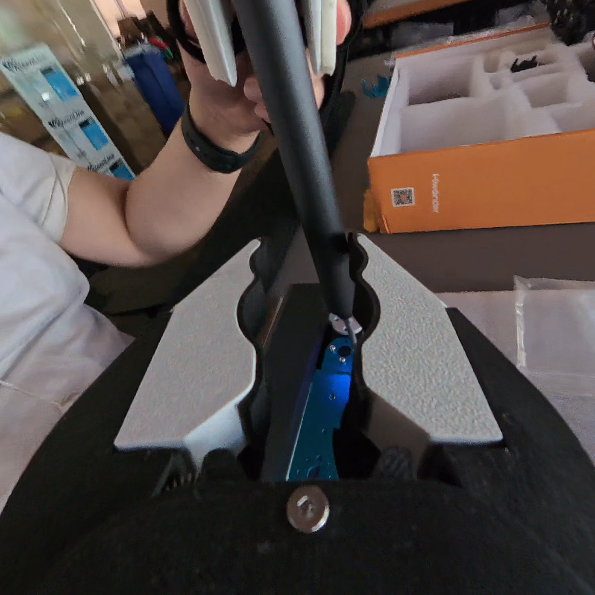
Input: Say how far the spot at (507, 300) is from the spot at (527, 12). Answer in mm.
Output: about 1290 millimetres
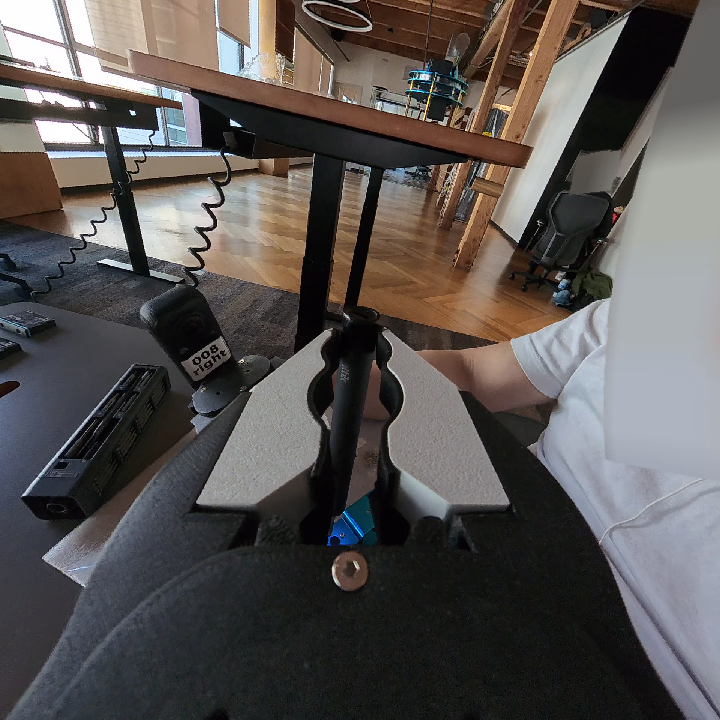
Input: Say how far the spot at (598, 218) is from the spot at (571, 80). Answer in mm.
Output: about 3957 millimetres
